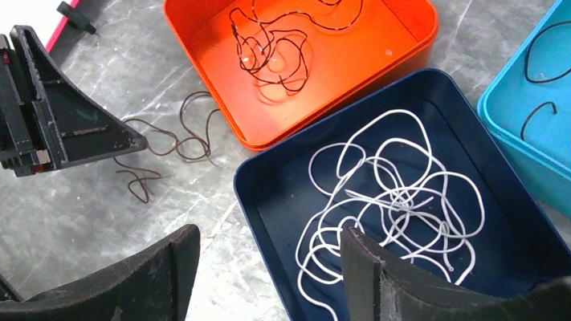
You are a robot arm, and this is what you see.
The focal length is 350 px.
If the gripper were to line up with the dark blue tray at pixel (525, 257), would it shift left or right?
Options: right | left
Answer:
right
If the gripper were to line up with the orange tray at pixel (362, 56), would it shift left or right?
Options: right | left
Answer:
right
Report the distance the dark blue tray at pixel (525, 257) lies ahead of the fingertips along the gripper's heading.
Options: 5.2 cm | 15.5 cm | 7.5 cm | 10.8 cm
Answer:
5.2 cm
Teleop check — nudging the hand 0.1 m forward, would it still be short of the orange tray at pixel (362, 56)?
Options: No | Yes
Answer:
Yes
